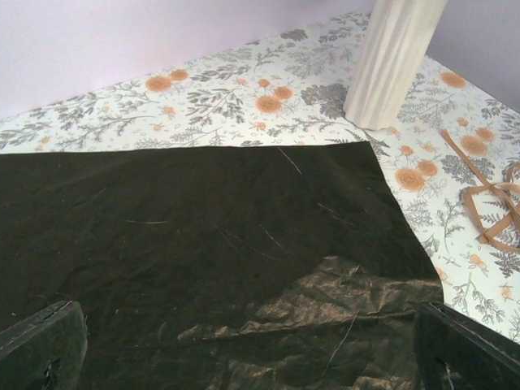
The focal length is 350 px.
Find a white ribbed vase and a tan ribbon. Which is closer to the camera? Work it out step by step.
White ribbed vase: pixel (403, 20), depth ≈ 40.6 cm
Tan ribbon: pixel (501, 188), depth ≈ 49.3 cm
Depths: 40.6 < 49.3
Closer to the camera: white ribbed vase
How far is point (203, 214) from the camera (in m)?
0.42
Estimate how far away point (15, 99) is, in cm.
48.6
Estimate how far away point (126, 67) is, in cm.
55.2
